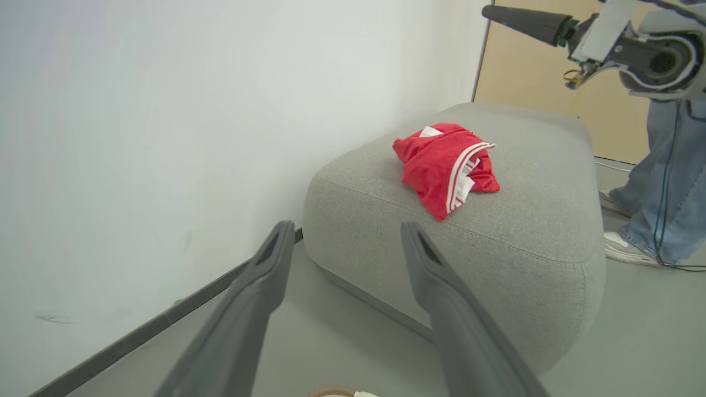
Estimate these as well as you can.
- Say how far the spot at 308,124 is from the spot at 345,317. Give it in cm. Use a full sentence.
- The direct distance between the spot at 308,124 and the spot at 345,317 works out to 56.4 cm.
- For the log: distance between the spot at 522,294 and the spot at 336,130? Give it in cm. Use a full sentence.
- Between the spot at 522,294 and the spot at 336,130, the distance is 72.2 cm.
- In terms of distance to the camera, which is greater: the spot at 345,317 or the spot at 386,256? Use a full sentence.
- Comparing the spot at 345,317 with the spot at 386,256, the object at greater depth is the spot at 345,317.
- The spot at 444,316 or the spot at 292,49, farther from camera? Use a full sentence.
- Between the spot at 444,316 and the spot at 292,49, the one lying at greater depth is the spot at 292,49.
